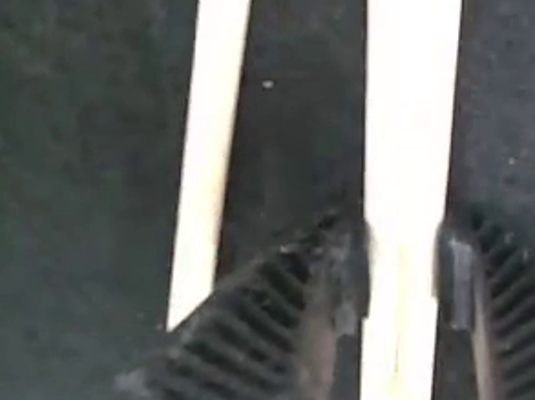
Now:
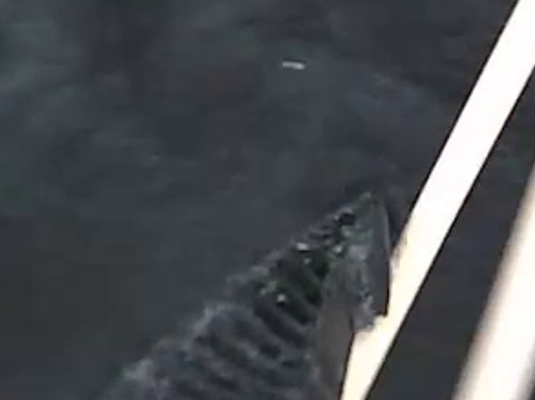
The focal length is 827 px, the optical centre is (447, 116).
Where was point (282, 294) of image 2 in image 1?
on the gripper
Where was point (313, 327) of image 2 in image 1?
on the gripper
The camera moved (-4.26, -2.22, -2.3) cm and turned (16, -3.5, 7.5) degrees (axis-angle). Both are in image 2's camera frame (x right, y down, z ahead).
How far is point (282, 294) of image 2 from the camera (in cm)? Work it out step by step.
In image 1: it moves with the camera, so can't triangulate
Estimated depth ≈ 10.6 cm
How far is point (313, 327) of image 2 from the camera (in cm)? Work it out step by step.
In image 1: it moves with the camera, so can't triangulate
Estimated depth ≈ 10.2 cm
